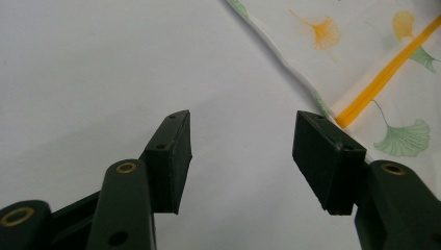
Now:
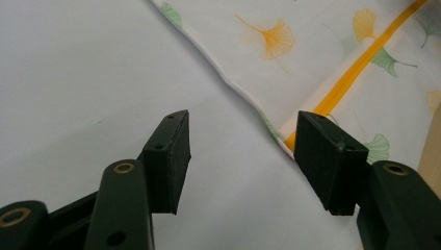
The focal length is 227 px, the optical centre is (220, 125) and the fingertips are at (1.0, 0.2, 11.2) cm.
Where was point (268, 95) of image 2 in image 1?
[320, 78]
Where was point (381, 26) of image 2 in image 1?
[419, 27]
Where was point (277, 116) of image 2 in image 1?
[328, 96]
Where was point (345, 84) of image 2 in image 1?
[386, 76]
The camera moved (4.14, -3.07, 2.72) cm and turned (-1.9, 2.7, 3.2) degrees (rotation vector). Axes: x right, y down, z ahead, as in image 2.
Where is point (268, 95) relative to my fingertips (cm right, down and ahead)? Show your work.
Match in image 1: (320, 78)
Lens distortion: small
Corrected for the turn = (320, 78) rotated by (1.9, -2.7, -3.2) degrees = (305, 66)
Disparity in x = 305 − 268 = 37 px
Pixels from centre = 305 − 220 = 85 px
Depth = (focal length × move right − pixels from centre × move ahead) ÷ disparity = (227 × 4.14 − 85 × 2.72) ÷ 37 = (939.78 − 231.2) ÷ 37 = 708.58 ÷ 37 = 19.2 cm
Right of the camera = (x − centre x) × depth ÷ focal length = (268 − 220) × 19.2 ÷ 227 = 4.1 cm
Down from the camera = (y − centre y) × depth ÷ focal length = (95 − 125) × 19.2 ÷ 227 = -2.5 cm
From the fingertips = (right, down, depth) − fingertips = (4.1, -2.5, 19.2) − (1.0, 0.2, 11.2) = (3.1, -2.7, 8.0) cm
Would closing now pinch that exact spot? no
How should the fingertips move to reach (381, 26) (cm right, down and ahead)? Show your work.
Match in image 1: (419, 27)
Lens distortion: small
Corrected for the turn = (419, 27) rotated by (1.9, -2.7, -3.2) degrees = (398, 11)
Disparity in x = 398 − 381 = 17 px
Pixels from centre = 398 − 220 = 178 px
Depth = (focal length × move right − pixels from centre × move ahead) ÷ disparity = (227 × 4.14 − 178 × 2.72) ÷ 17 = (939.78 − 484.16) ÷ 17 = 455.62 ÷ 17 = 26.8 cm
Right of the camera ≈ 19.2 cm
Down from the camera ≈ -11.8 cm
From the fingertips = (right, down, depth) − fingertips = (19.2, -11.8, 26.8) − (1.0, 0.2, 11.2) = (18.2, -12.0, 15.6) cm
Would closing now pinch that exact spot? no
